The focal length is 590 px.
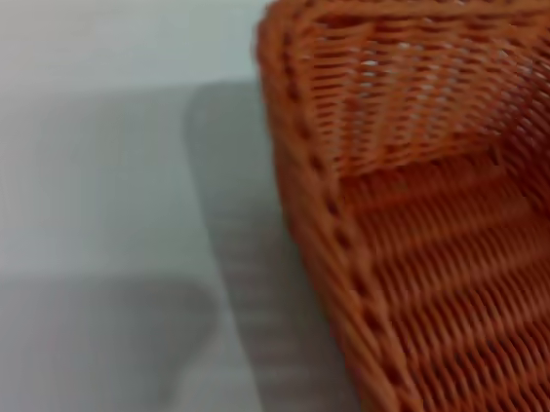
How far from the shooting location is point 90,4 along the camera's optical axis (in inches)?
11.59

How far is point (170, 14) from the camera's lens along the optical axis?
306mm

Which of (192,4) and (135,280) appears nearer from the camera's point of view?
(135,280)

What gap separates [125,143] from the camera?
0.859 feet

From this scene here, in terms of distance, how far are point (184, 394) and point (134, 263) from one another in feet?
0.180

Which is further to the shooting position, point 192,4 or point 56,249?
point 192,4

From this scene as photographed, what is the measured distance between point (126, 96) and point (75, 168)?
0.044 meters

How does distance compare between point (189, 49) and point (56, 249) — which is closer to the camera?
point (56, 249)

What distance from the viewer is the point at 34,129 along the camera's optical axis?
254 mm

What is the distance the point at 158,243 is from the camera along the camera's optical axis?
0.797ft

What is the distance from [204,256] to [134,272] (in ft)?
0.095

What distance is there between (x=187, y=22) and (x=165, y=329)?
0.532 ft

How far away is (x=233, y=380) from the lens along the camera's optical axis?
8.85 inches

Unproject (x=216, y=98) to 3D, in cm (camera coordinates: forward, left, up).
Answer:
(28.8, 2.8, 5.2)

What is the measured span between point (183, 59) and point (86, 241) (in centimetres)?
10.8

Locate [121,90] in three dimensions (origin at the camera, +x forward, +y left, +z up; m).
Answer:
(0.275, 0.070, 0.053)

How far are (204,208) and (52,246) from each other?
6.3 centimetres

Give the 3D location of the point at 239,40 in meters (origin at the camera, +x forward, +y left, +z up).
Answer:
(0.311, 0.018, 0.086)

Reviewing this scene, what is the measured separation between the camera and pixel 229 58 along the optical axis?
303mm

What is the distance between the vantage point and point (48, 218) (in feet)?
0.776

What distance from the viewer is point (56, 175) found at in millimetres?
246
